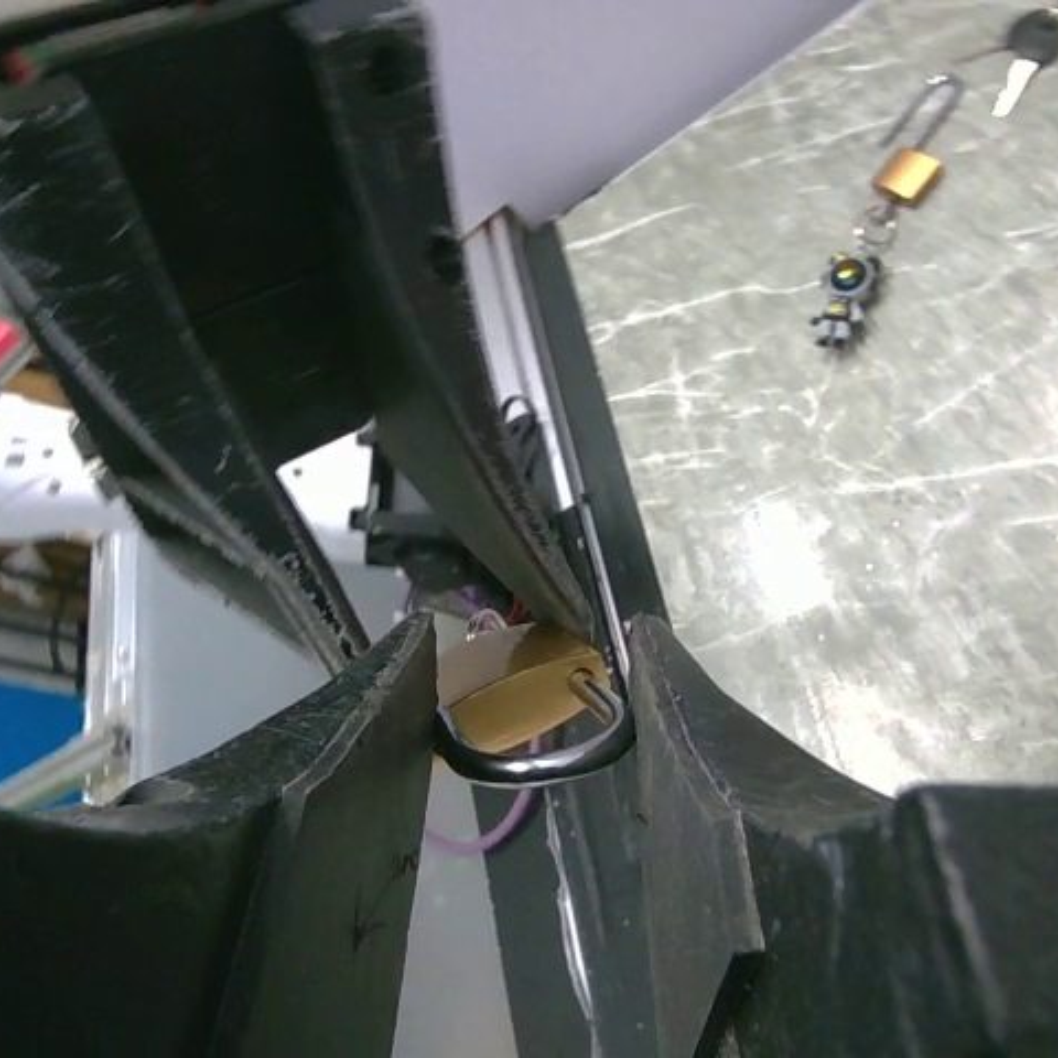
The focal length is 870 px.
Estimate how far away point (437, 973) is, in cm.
52.8
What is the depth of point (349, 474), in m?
0.453
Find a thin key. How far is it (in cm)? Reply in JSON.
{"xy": [1037, 38], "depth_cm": 47.6}
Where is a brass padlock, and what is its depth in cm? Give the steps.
Pixel: (508, 693)
Edges: (495, 630), (545, 731)
Apparent size = sqrt((545 - 495)^2 + (731 - 630)^2) = 113 px
True size: about 2.2 cm
Depth = focal length * true size / apparent size = 870 * 2.2 / 113 = 16.9 cm
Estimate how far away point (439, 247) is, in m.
0.159
